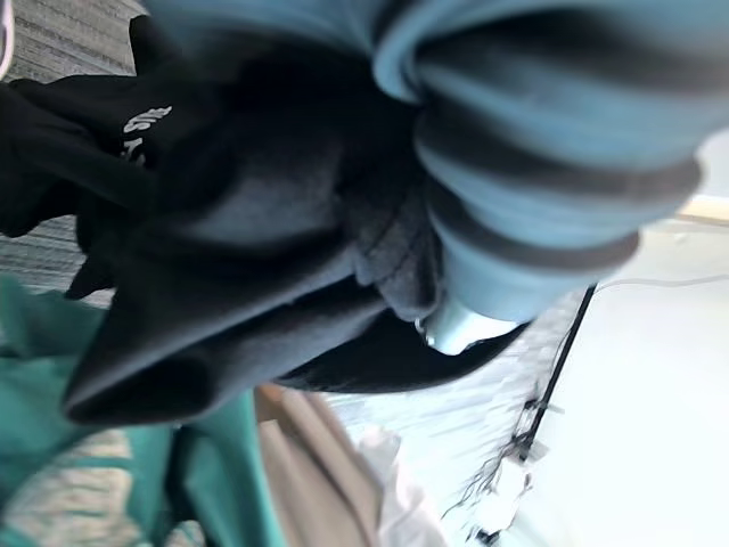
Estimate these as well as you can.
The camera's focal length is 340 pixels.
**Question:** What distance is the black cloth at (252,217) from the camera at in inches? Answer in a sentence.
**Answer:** I'd say 3.2 in.

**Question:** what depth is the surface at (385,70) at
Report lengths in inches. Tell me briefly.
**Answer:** Close to 2.5 in.

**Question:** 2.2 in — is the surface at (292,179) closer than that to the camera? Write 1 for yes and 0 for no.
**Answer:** 0

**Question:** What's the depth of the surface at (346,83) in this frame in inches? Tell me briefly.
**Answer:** 3.5 in or so.

